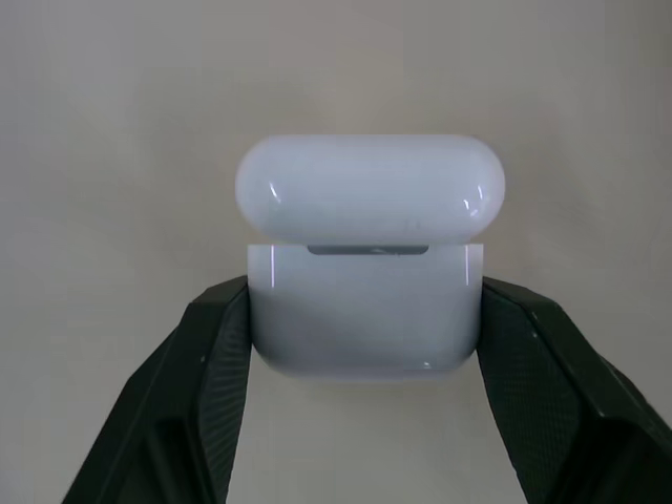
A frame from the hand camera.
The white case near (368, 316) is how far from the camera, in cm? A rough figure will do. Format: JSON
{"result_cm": 8}
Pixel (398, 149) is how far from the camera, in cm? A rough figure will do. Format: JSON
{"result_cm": 8}
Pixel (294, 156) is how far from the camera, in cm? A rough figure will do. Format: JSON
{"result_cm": 8}
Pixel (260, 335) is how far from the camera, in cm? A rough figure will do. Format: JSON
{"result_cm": 9}
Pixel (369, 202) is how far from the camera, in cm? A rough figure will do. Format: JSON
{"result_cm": 7}
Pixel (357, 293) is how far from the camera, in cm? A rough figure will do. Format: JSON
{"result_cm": 8}
